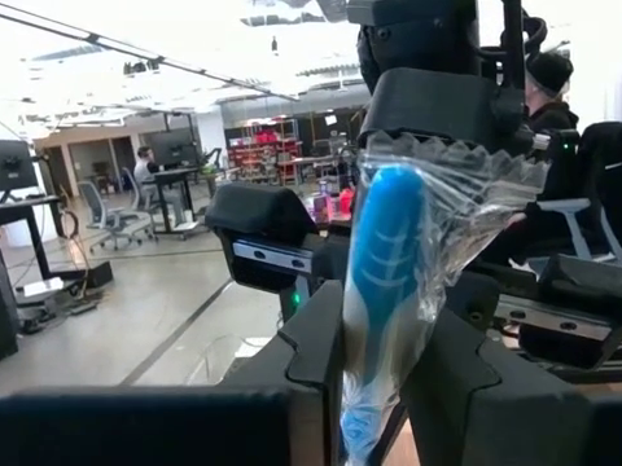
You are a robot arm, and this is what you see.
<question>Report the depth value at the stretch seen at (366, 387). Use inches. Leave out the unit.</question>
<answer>3.5</answer>
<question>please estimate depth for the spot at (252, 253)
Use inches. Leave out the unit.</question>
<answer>8.3</answer>
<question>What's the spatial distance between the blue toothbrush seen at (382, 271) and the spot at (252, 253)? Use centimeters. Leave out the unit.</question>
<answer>14.1</answer>
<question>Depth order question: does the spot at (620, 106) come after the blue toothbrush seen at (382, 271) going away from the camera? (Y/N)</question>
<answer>Y</answer>
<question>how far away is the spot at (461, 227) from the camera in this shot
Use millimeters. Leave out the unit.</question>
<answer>78</answer>
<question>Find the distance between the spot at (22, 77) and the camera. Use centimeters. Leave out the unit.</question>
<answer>479.1</answer>
